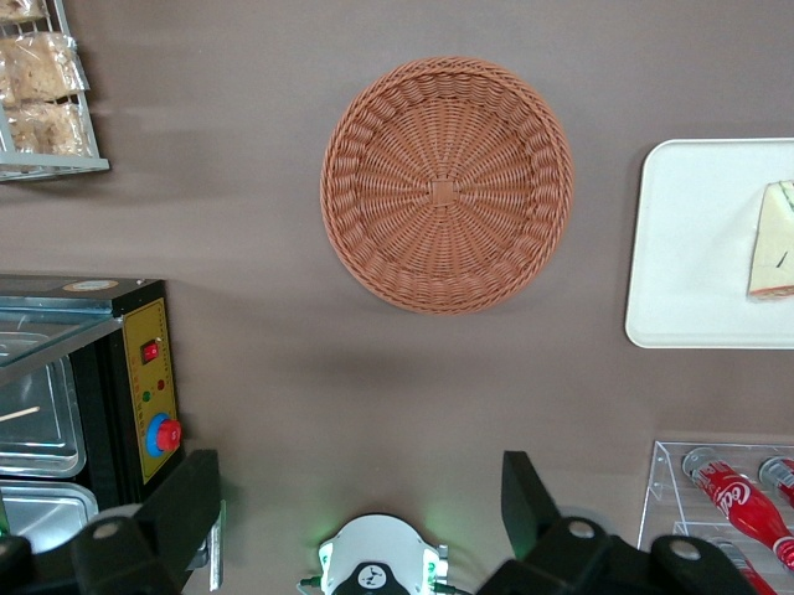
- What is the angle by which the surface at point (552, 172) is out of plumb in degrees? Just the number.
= 28
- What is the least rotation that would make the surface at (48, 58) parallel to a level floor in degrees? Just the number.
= 6
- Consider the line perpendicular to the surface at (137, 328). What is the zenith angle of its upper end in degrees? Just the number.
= 89
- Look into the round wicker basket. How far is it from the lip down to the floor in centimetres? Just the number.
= 5
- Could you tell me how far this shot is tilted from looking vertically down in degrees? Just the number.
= 14
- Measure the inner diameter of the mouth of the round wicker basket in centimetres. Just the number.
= 27
